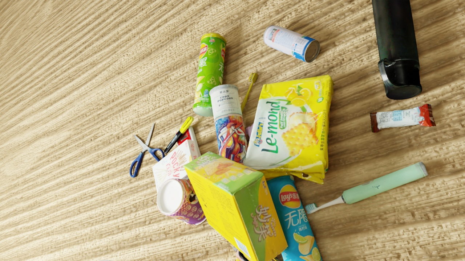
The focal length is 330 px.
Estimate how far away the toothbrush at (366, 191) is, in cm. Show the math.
Edge pixels: (306, 212), (426, 167)
Real size across the line of sight ≈ 23.3 cm
Size in the image = √((426 − 306)² + (212 − 167)²) = 128 px
Depth = focal length × real size / size in the image = 330 × 23.3 / 128 = 60.1 cm
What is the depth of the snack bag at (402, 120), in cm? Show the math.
Edge pixels: (370, 122), (432, 115)
Real size across the line of sight ≈ 11.5 cm
Size in the image = √((432 − 370)² + (122 − 115)²) = 62 px
Depth = focal length × real size / size in the image = 330 × 11.5 / 62 = 61.2 cm
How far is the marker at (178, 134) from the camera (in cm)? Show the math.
Edge pixels: (192, 116), (165, 154)
Real size across the line of sight ≈ 12.4 cm
Size in the image = √((192 − 165)² + (154 − 116)²) = 47 px
Depth = focal length × real size / size in the image = 330 × 12.4 / 47 = 87.1 cm
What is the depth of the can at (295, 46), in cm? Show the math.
Edge pixels: (264, 33), (318, 54)
Real size across the line of sight ≈ 13.6 cm
Size in the image = √((318 − 264)² + (54 − 33)²) = 58 px
Depth = focal length × real size / size in the image = 330 × 13.6 / 58 = 77.4 cm
